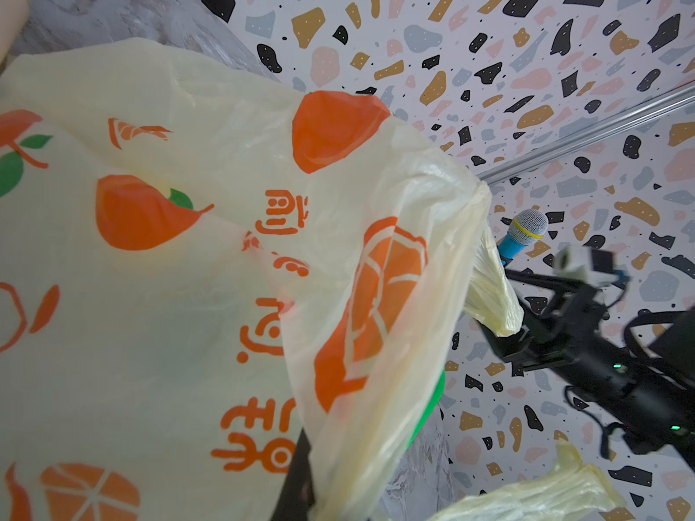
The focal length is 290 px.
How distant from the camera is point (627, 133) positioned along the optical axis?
705 mm

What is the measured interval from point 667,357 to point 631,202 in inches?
20.90

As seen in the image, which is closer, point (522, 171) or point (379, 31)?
point (379, 31)

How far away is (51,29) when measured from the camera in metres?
0.213

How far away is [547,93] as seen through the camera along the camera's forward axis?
2.001 ft

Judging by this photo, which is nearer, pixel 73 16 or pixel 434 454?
pixel 73 16

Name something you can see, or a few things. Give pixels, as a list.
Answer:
- plastic bag (138, 270)

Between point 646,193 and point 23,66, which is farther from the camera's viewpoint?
point 646,193

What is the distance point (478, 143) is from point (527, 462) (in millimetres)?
674

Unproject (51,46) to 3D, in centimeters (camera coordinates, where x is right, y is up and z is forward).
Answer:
(-22.3, 15.1, 21.0)

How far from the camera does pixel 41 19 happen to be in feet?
0.688

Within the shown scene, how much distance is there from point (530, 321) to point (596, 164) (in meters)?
0.629

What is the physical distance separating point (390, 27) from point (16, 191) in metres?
0.486

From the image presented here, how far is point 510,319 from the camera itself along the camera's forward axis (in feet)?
0.936

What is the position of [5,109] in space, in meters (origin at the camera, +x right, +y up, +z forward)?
(-0.209, 0.087, 0.166)

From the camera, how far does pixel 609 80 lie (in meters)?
0.605

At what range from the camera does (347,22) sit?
1.436ft

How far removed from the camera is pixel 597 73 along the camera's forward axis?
0.587 meters
